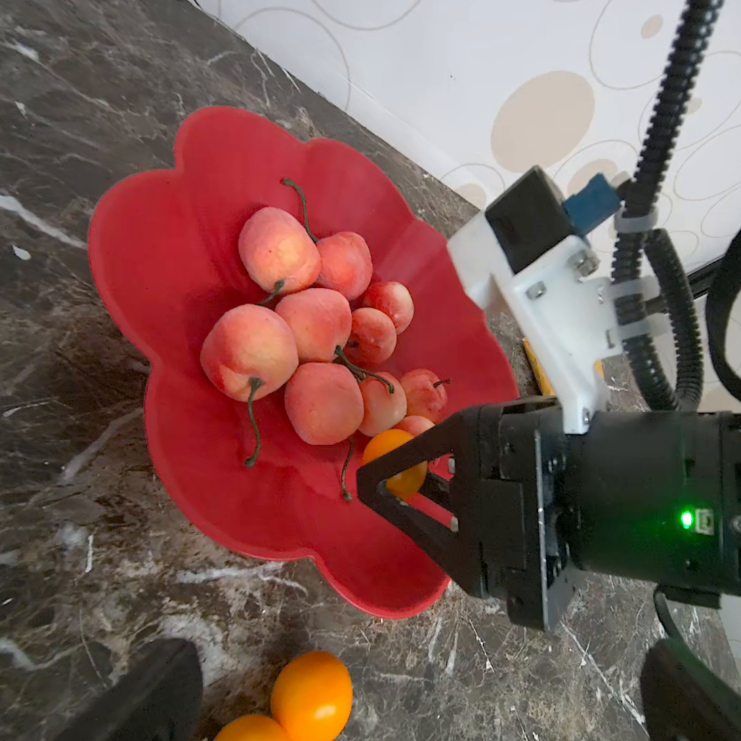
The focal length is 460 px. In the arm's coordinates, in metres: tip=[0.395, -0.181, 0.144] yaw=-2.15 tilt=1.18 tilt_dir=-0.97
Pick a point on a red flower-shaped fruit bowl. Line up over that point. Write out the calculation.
Red flower-shaped fruit bowl: at (170, 231)
Going straight down, the gripper lands at: (187, 684)
Offset right in the image ~ -0.063 m
Offset up in the image ~ 0.156 m
Image right, in the arm's axes = (cos(yaw), sin(yaw)) = (cos(-2.15), sin(-2.15)) = (-0.547, -0.837)
Image up, in the arm's axes = (-sin(yaw), cos(yaw)) = (0.837, -0.547)
Move = offset right * image right + offset up * image up = -0.063 * (-0.547, -0.837) + 0.156 * (0.837, -0.547) = (0.165, -0.033) m
New position = tip + move = (0.395, -0.181) + (0.165, -0.033) = (0.560, -0.214) m
Distance to move = sqrt(0.165**2 + (-0.033)**2) = 0.168 m
Lined up to begin with (within 0.02 m)? 0.168 >= 0.02, so no
